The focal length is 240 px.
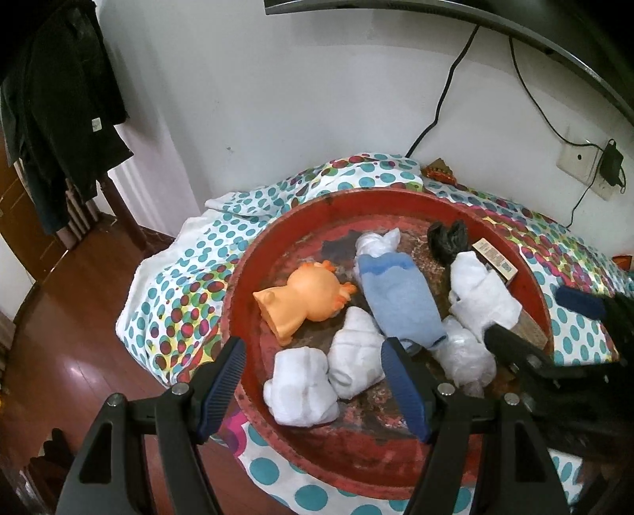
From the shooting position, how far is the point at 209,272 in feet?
1.355

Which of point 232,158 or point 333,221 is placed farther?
point 232,158

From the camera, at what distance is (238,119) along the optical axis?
1.569ft

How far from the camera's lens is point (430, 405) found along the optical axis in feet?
0.208

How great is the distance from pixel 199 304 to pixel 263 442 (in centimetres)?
26.8

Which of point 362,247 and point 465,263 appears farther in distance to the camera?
point 362,247

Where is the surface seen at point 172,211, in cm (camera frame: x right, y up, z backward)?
(-63.6, 28.1, -94.5)

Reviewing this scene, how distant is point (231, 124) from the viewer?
1.630ft

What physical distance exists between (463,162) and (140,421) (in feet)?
1.673

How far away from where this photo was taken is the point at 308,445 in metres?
0.151

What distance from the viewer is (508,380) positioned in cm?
16.0

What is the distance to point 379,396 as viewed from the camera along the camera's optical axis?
175 mm

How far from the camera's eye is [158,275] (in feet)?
1.462

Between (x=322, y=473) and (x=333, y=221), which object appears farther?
(x=333, y=221)

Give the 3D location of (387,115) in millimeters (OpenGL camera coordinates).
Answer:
(133, 282, -352)

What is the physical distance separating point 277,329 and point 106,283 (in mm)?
1610

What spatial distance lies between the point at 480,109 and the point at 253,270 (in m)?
0.428

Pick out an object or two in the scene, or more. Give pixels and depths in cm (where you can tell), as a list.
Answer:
- orange toy (307, 295): 19.7 cm
- white towel roll (482, 295): 15.5 cm
- round red tray (277, 238): 26.8 cm
- socket (579, 161)
- wooden floor (60, 317)
- blue sock roll (400, 303): 17.9 cm
